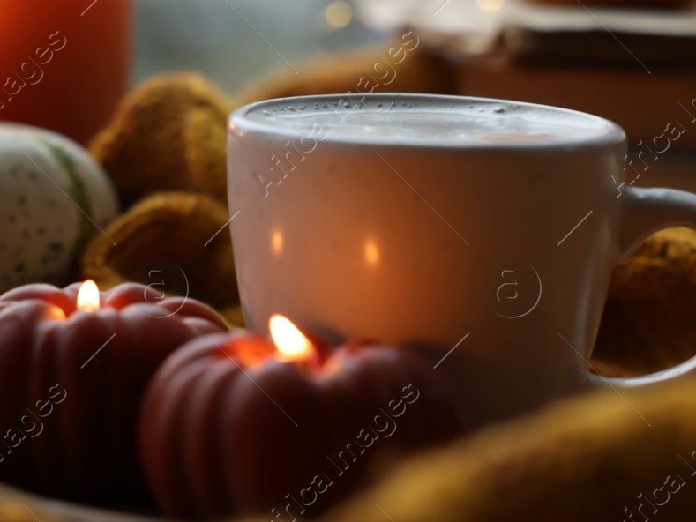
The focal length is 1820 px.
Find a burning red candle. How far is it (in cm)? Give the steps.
Pixel: (283, 422)
Endpoints: (139, 445), (450, 394)
Span in pixels = √((450 − 139)² + (445 − 394)²) = 315 px
Physical span ≈ 6.0 cm
Distance from the camera = focal length × physical span ÷ span in pixels = 1820 × 6.0 ÷ 315 = 34.7 cm
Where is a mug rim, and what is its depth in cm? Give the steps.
Pixel: (370, 140)
Endpoints: (228, 117), (624, 135)
Span in pixels = √((624 − 228)² + (135 − 117)²) = 396 px
Physical span ≈ 8.5 cm
Distance from the camera = focal length × physical span ÷ span in pixels = 1820 × 8.5 ÷ 396 = 39.1 cm
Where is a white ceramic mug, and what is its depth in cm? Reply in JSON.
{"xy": [457, 234], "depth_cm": 37.8}
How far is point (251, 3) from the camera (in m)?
0.892
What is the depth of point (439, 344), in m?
0.383
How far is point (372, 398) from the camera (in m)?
0.351
